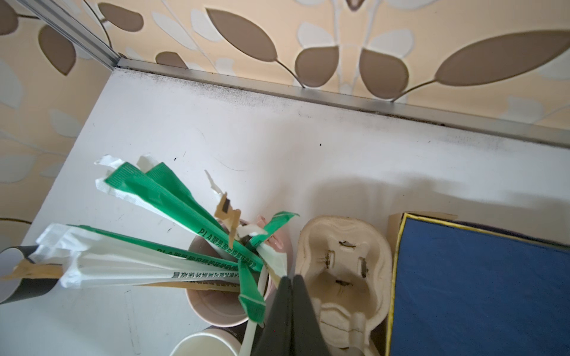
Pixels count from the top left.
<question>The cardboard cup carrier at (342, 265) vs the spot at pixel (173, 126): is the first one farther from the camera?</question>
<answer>No</answer>
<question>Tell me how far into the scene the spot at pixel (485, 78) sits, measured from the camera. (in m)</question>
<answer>0.255 meters</answer>
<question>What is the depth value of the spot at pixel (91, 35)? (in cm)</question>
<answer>45.8 centimeters</answer>
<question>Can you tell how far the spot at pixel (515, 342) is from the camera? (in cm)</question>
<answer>19.4 centimeters</answer>
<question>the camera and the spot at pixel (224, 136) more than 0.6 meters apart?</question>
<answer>No</answer>
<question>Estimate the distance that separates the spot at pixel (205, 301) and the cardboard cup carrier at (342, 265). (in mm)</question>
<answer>164 millimeters</answer>
